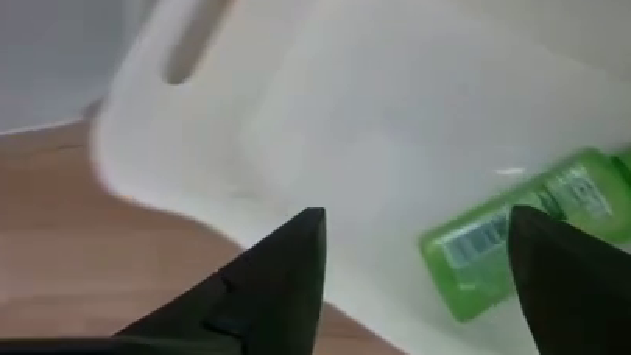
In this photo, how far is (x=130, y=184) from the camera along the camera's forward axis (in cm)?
18.7

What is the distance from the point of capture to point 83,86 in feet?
0.959

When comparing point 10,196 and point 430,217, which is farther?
point 10,196

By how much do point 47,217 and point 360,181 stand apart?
0.178 meters

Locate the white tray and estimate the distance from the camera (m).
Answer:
(349, 89), 0.241 m

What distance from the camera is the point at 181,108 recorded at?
212mm

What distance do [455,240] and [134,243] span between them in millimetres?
168

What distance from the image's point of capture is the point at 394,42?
23.5cm

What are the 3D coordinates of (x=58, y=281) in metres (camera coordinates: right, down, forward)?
(-0.135, 0.054, 0.290)

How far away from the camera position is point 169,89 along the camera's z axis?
0.202 m

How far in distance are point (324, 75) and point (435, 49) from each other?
0.179 feet

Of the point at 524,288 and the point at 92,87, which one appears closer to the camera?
the point at 524,288

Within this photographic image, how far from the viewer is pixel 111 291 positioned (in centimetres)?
27.8

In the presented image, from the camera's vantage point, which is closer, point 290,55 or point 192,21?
point 192,21

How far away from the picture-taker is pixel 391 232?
0.746 feet

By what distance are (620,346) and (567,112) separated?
6.50 inches

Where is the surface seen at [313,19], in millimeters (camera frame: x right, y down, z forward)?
(0, -78, 249)

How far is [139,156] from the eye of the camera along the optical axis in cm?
19.7
